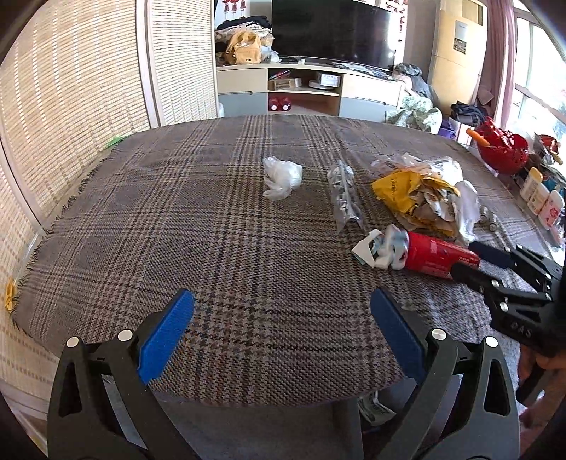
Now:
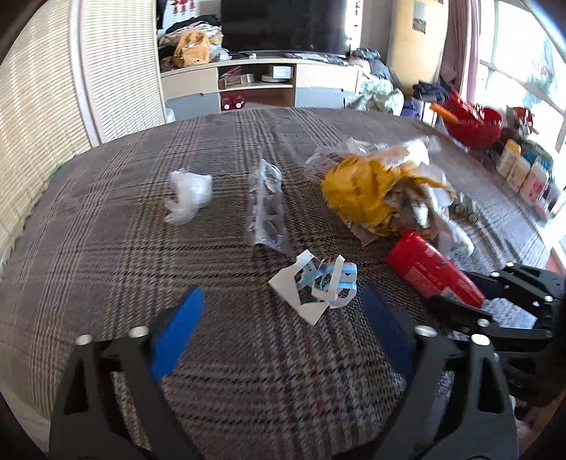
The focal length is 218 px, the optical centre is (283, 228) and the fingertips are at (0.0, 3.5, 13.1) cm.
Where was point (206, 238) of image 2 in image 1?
[298, 213]
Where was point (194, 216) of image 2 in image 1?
[288, 195]
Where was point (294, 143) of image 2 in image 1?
[356, 150]
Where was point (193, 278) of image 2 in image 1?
[292, 240]
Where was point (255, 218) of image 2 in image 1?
[346, 201]
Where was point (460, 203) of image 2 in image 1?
[483, 215]
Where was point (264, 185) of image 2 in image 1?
[345, 179]
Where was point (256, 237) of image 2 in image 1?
[350, 214]
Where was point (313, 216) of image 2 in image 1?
[378, 208]
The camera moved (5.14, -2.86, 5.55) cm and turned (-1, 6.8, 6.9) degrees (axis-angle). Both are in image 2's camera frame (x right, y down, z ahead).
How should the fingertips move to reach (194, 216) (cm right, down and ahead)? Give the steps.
In image 1: (288, 195)
Lens distortion: too large to triangulate
Estimated depth: about 18.3 cm
Right of the camera: about -8.0 cm
Down from the camera: about -1.1 cm
Offset = (right, down, depth) - fingertips = (-8.0, -1.1, 18.3) - (0.0, 3.5, 13.1) = (-8.0, -4.6, 5.2) cm
Between the fingers? no
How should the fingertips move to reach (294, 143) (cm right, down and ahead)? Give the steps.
In image 1: (356, 150)
Lens distortion: too large to triangulate
Estimated depth: about 29.8 cm
Right of the camera: about 1.5 cm
Down from the camera: about -12.2 cm
Offset = (right, down, depth) - fingertips = (1.5, -12.2, 29.8) - (0.0, 3.5, 13.1) = (1.5, -15.7, 16.7) cm
Between the fingers? no
